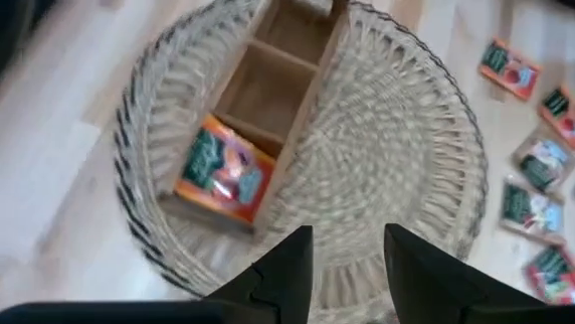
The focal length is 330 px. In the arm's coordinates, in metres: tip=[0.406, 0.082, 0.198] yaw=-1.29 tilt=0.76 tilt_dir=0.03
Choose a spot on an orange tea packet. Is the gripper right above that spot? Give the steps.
Orange tea packet: pixel (222, 182)
Where the gripper would land: (283, 286)
Error right in the picture ≈ -0.057 m
Error up in the picture ≈ 0.073 m
Picture right, in the arm's axes = (cos(yaw), sin(yaw)) = (cos(-1.29), sin(-1.29)) = (0.277, -0.961)
Picture up, in the arm's axes = (-sin(yaw), cos(yaw)) = (0.961, 0.277)
Move = error right × picture right + error up × picture up = -0.057 × (0.277, -0.961) + 0.073 × (0.961, 0.277) = (0.054, 0.075) m
New position = tip + move = (0.406, 0.082) + (0.054, 0.075) = (0.460, 0.157) m
Distance to move = √(0.054² + 0.075²) = 0.092 m
Lined up (within 0.02 m)? 0.092 ≥ 0.02, so no
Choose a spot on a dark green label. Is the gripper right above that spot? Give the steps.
Dark green label: pixel (517, 210)
Where the gripper would land: (283, 286)
Error right in the picture ≈ 0.257 m
Error up in the picture ≈ 0.084 m
Picture right, in the arm's axes = (cos(yaw), sin(yaw)) = (cos(-1.29), sin(-1.29)) = (0.277, -0.961)
Picture up, in the arm's axes = (-sin(yaw), cos(yaw)) = (0.961, 0.277)
Move = error right × picture right + error up × picture up = 0.257 × (0.277, -0.961) + 0.084 × (0.961, 0.277) = (0.152, -0.224) m
New position = tip + move = (0.406, 0.082) + (0.152, -0.224) = (0.558, -0.142) m
Distance to move = √(0.152² + (-0.224)²) = 0.271 m
Lined up (within 0.02 m)? 0.271 ≥ 0.02, so no
